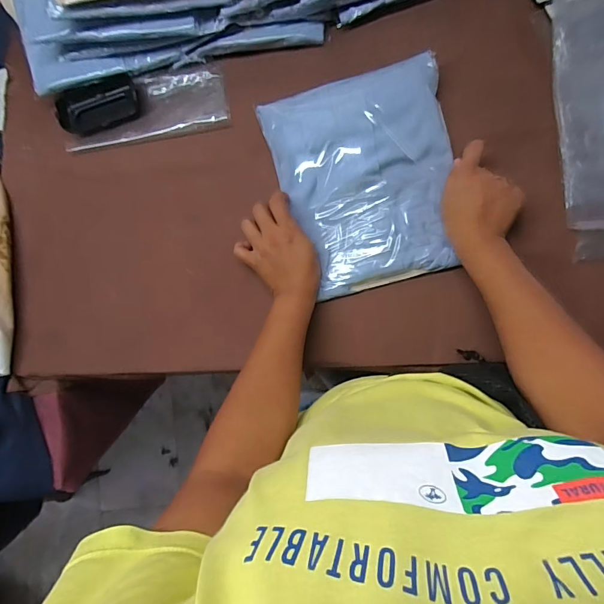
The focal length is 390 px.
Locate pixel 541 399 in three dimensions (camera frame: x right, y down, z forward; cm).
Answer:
(20.2, 8.2, 32.8)

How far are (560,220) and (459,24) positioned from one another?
281mm

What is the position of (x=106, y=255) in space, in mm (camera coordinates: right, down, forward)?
(-265, -63, 528)

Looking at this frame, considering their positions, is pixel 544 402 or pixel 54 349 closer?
pixel 544 402

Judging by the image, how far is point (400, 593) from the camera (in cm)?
14.6

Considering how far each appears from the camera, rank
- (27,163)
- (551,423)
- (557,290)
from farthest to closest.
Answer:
(27,163)
(557,290)
(551,423)

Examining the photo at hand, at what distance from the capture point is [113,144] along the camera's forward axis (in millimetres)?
544

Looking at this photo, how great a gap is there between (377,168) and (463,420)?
11.47 inches

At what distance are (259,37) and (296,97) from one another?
116 millimetres

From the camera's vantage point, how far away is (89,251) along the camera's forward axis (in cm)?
52.8

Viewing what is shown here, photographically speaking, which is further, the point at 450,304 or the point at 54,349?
the point at 54,349

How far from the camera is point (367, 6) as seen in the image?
1.614 feet

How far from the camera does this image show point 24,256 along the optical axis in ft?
1.810

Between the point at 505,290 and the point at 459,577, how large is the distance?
0.292 m

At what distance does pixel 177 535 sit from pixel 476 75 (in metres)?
0.584

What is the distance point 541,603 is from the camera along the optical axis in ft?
0.472

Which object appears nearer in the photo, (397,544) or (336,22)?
(397,544)

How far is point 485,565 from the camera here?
0.161m

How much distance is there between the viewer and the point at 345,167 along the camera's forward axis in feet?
1.504

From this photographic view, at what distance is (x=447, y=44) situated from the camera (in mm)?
500

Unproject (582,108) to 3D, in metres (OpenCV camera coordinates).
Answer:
(0.326, -0.225, 0.453)

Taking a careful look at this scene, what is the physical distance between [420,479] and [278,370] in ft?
0.678

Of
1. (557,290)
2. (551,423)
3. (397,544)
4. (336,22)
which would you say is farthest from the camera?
(336,22)
